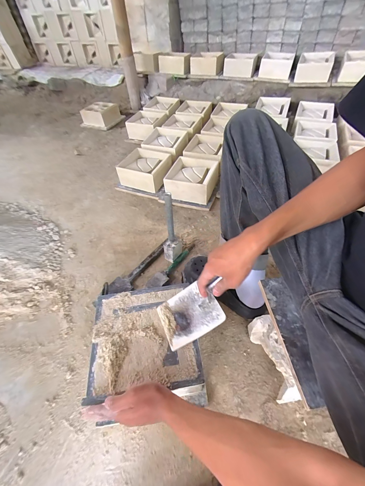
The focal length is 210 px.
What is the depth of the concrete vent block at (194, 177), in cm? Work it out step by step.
Endpoints: (163, 180), (218, 180)
Real size ≈ 26.0 cm
Apparent size = 218 − 163 = 55 px
Distance from the camera = focal length × real size / apparent size = 210 × 26.0 / 55 = 99.3 cm
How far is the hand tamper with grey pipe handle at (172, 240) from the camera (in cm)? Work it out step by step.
Endpoints: (170, 193), (169, 262)
Real size ≈ 22.4 cm
Apparent size = √((170 − 169)² + (262 − 193)²) = 69 px
Distance from the camera = focal length × real size / apparent size = 210 × 22.4 / 69 = 68.2 cm
